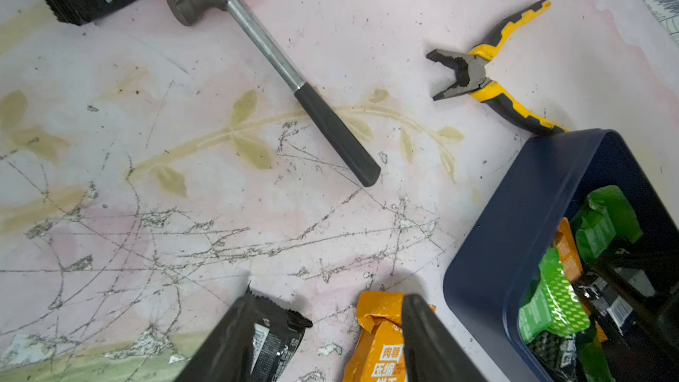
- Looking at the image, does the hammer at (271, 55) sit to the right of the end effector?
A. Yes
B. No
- B
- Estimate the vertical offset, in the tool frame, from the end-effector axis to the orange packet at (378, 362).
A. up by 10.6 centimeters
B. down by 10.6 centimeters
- B
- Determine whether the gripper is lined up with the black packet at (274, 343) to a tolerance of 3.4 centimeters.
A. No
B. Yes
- A
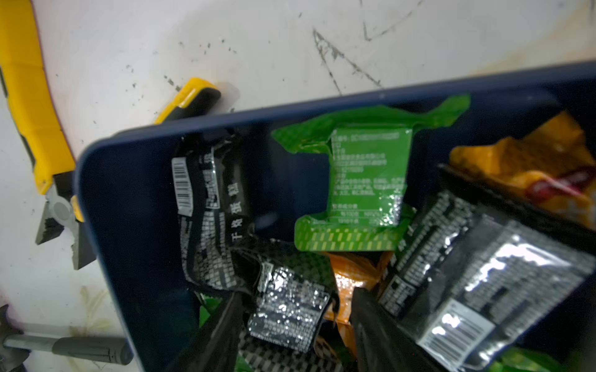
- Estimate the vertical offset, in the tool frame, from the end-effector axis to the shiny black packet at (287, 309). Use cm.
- down by 0.1 centimeters
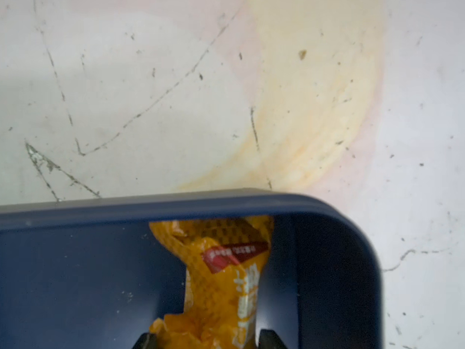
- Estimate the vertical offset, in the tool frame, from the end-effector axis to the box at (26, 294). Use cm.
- up by 0.1 centimeters
